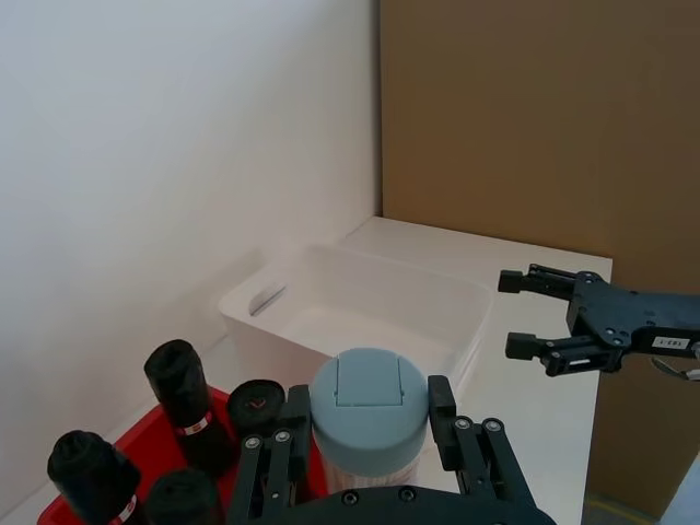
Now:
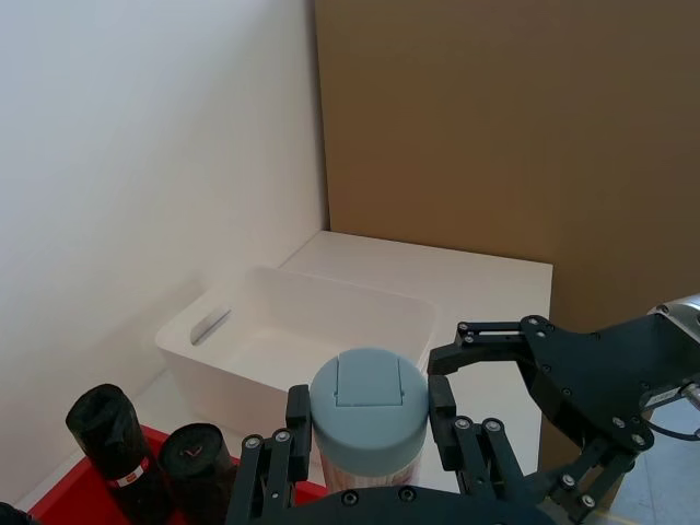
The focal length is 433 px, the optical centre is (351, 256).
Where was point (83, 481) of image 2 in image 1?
[154, 428]
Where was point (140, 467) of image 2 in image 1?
[204, 419]
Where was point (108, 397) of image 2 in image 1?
[180, 351]
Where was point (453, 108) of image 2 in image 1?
[516, 95]
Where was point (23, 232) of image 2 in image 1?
[109, 198]
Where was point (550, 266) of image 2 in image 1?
[610, 260]
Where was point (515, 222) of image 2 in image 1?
[576, 214]
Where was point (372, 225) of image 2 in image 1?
[426, 212]
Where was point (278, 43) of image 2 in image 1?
[342, 27]
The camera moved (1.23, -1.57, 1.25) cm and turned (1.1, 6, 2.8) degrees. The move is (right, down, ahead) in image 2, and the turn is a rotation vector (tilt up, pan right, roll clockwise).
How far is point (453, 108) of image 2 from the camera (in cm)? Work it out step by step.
Same point in image 1: (516, 95)
Lens distortion: small
With the camera's turn undone = (516, 95) rotated by (-1.1, -6, -2.8) degrees = (458, 103)
Parallax in x = 458 - 453 = 5 px, too small to triangulate
Depth ≈ 74.6 cm
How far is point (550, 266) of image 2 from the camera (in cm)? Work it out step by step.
Same point in image 1: (610, 260)
Lens distortion: small
With the camera's turn undone = (610, 260) rotated by (-1.1, -6, -2.8) degrees = (552, 257)
Parallax in y = 257 - 266 = -9 px, too small to triangulate
Depth ≈ 79.2 cm
